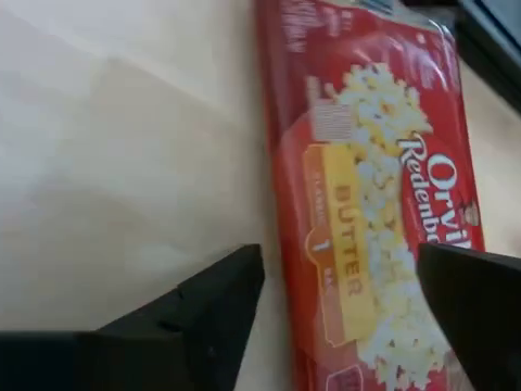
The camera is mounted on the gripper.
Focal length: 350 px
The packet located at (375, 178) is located 3.1 cm from the end effector's fingertips.
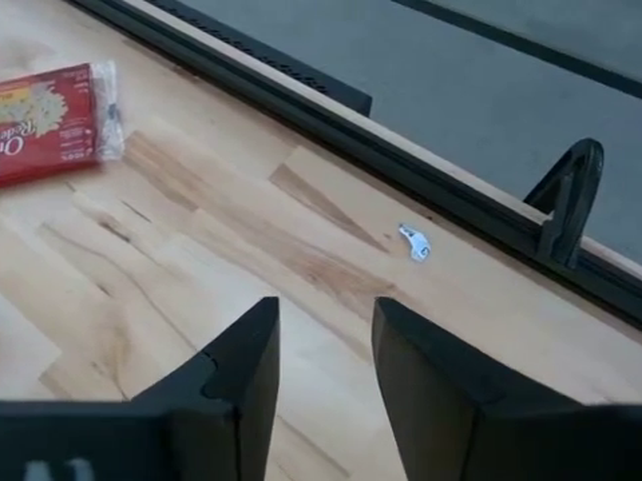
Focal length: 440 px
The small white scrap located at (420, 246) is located 20.6 cm from the end effector's fingertips.
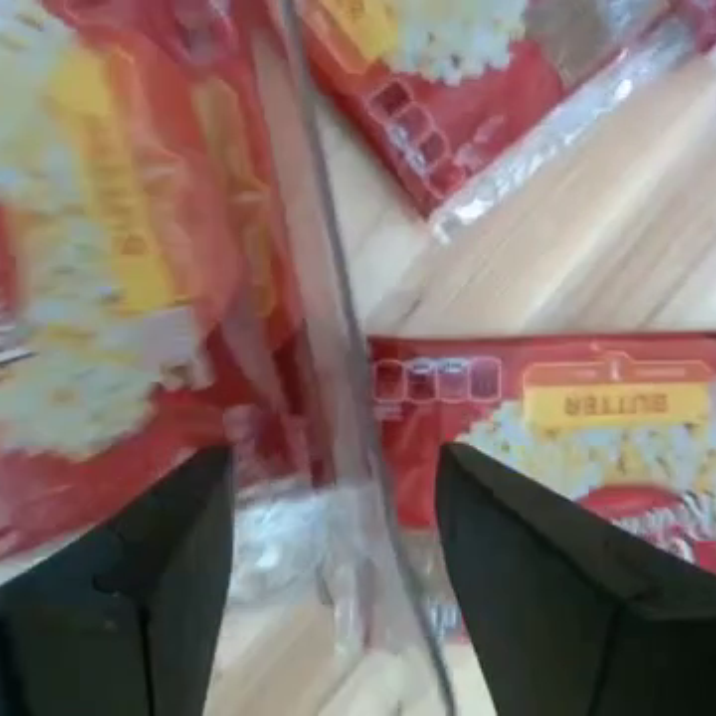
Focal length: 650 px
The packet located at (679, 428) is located 17.2 cm from the end effector's fingertips.
